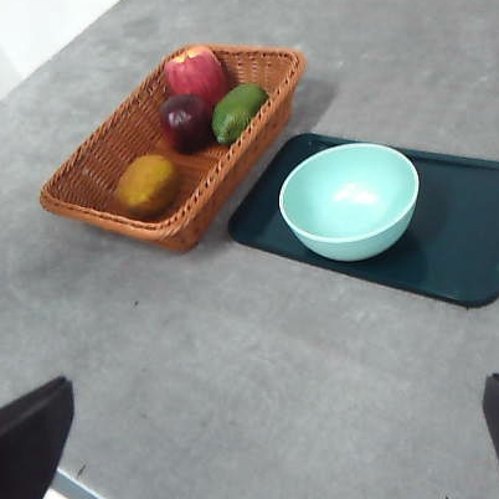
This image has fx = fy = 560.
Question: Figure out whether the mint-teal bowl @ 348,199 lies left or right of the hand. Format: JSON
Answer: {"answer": "right"}

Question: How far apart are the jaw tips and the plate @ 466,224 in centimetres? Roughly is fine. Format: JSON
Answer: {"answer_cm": 41}

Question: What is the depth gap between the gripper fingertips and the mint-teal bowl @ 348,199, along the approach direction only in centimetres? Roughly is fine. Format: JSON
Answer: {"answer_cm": 41}

